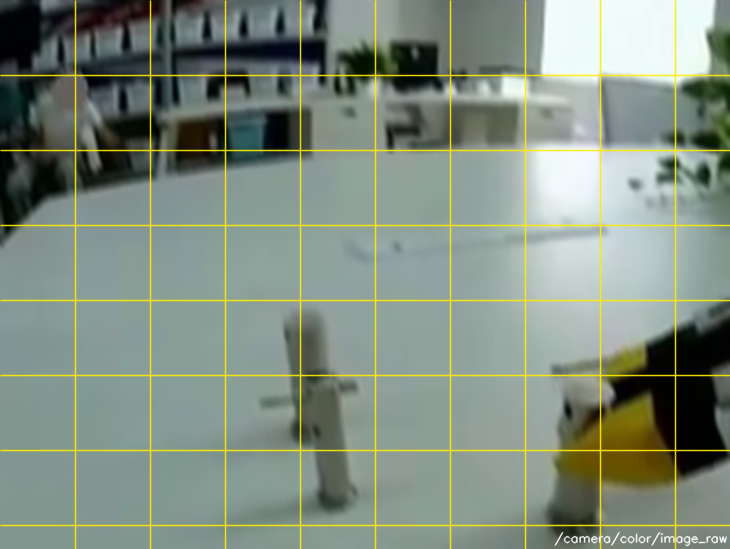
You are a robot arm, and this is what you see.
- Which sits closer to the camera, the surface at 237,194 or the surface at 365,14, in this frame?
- the surface at 237,194
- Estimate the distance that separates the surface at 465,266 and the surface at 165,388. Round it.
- 29 centimetres
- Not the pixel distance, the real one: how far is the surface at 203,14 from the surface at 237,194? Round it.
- 473 centimetres
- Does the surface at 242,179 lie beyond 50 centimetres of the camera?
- yes
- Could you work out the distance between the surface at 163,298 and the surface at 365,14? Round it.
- 552 centimetres
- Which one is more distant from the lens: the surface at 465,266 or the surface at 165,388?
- the surface at 465,266
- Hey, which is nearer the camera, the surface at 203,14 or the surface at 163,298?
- the surface at 163,298
